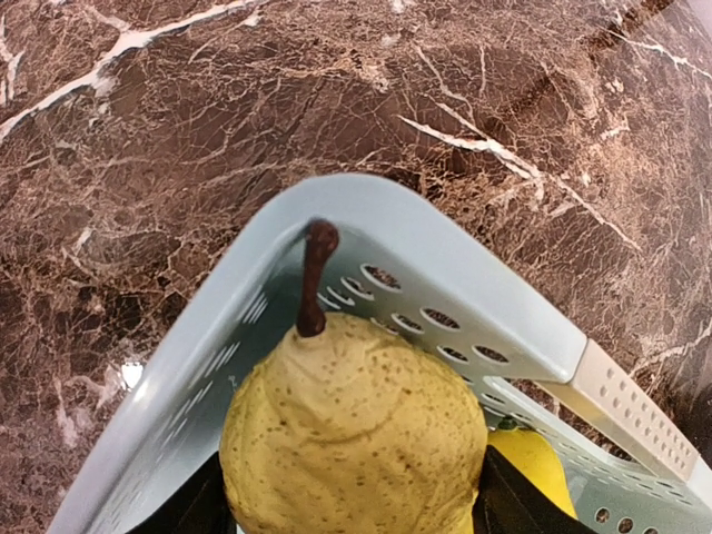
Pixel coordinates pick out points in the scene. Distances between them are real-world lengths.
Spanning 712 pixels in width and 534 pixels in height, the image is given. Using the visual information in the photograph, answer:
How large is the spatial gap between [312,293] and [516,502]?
60 millimetres

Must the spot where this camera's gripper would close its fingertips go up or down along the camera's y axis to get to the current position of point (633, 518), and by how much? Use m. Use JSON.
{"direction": "down", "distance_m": 0.066}

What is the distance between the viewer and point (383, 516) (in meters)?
0.06

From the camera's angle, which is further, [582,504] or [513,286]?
[582,504]

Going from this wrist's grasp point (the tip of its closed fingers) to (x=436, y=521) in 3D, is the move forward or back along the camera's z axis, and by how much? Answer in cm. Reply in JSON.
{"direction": "back", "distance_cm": 2.7}

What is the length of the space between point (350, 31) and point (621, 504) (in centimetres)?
26.6

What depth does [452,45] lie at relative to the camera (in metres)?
0.17

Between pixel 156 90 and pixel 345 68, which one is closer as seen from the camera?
pixel 156 90

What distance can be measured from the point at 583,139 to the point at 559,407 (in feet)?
0.49

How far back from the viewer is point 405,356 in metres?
0.07

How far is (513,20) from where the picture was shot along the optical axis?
0.619 ft

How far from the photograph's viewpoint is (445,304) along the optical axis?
0.208ft

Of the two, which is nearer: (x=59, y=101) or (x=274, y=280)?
(x=274, y=280)

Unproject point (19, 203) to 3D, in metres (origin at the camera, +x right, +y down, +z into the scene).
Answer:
(-0.136, -0.027, 0.116)

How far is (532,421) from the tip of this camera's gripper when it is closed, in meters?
0.06

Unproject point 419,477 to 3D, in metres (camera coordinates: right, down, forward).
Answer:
(0.014, 0.040, 0.065)

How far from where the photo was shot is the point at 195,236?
133 millimetres

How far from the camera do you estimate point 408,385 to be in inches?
2.64

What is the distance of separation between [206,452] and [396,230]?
0.11 metres

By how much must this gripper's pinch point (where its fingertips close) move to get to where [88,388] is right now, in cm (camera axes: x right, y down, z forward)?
(-9.9, -0.9, 2.4)

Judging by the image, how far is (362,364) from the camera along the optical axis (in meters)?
0.07

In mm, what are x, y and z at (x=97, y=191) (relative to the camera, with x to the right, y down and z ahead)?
(-97, -30, 126)

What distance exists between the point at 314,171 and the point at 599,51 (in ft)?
0.80

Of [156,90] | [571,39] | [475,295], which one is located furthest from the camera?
[571,39]

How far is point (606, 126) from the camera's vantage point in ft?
0.64

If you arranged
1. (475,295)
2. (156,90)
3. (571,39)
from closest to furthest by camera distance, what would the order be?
1. (475,295)
2. (156,90)
3. (571,39)

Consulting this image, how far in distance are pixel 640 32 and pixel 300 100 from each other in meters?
0.35
